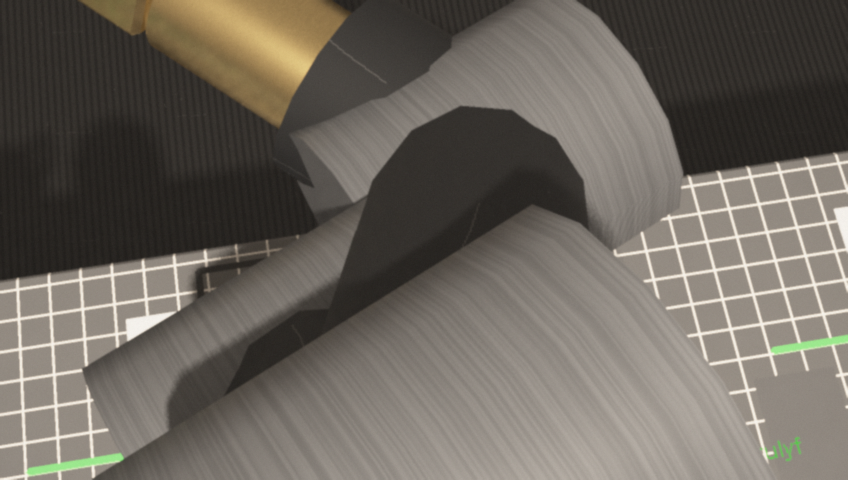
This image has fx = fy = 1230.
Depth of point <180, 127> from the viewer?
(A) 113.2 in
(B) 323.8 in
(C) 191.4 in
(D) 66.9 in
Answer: (D)
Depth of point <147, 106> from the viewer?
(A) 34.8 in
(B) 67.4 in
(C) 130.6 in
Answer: (B)
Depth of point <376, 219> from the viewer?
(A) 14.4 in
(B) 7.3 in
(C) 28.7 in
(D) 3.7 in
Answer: (A)
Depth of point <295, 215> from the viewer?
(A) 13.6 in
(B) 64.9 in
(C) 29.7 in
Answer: (B)
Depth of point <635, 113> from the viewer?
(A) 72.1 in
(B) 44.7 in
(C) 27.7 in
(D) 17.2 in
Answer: (D)
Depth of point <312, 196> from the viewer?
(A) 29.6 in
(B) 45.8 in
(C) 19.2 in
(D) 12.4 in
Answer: (C)
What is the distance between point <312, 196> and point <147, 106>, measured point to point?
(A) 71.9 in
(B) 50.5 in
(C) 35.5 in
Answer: (B)
